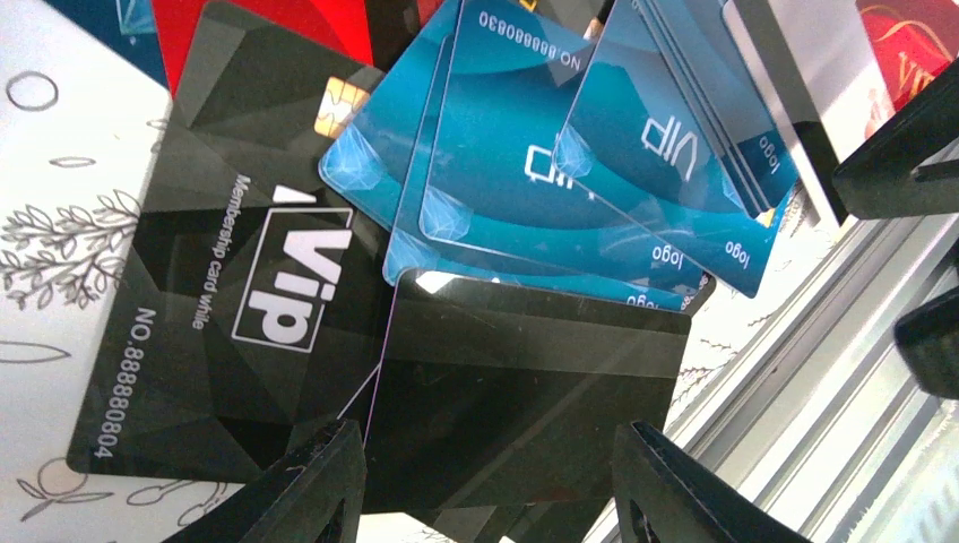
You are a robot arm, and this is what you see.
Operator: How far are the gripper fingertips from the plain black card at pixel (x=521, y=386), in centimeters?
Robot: 2.3 centimeters
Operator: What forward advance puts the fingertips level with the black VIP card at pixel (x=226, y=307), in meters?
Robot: 0.007 meters
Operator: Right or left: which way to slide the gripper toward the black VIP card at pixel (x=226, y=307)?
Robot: left
